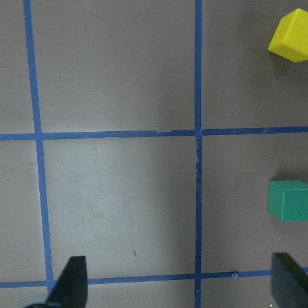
the green block @ [291, 200] left-right relation to gripper ... right
horizontal and vertical end effector correction for the yellow block @ [298, 35] ... 180mm right, 186mm up
end effector to the yellow block @ [298, 35] axial ... 259mm
the green block @ [291, 200] distance along gripper axis ... 274mm
